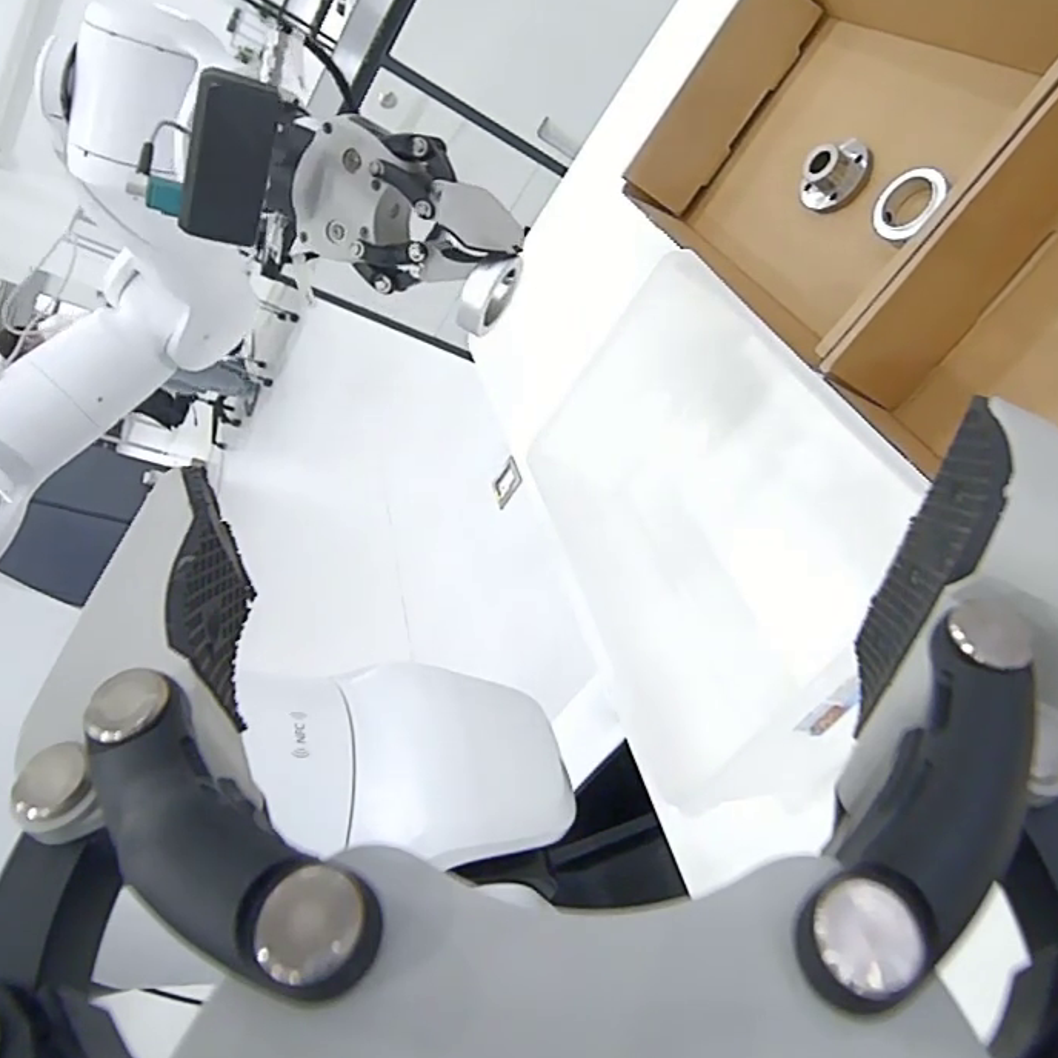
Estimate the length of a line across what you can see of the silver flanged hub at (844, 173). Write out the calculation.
Actual size ≈ 5.2 cm
Edge pixels: (800, 185), (871, 167)
Size in pixels = √((871 − 800)² + (185 − 167)²) = 73 px
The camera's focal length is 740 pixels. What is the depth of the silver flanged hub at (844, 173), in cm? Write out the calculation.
Depth = focal length × actual size ÷ size in pixels = 740 × 5.2 ÷ 73 = 52.7 cm
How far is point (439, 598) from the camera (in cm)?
238.4
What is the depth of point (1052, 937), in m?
0.072
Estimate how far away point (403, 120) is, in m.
1.004
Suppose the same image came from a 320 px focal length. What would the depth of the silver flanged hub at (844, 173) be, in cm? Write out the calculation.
Depth = focal length × actual size ÷ size in pixels = 320 × 5.2 ÷ 73 = 22.8 cm
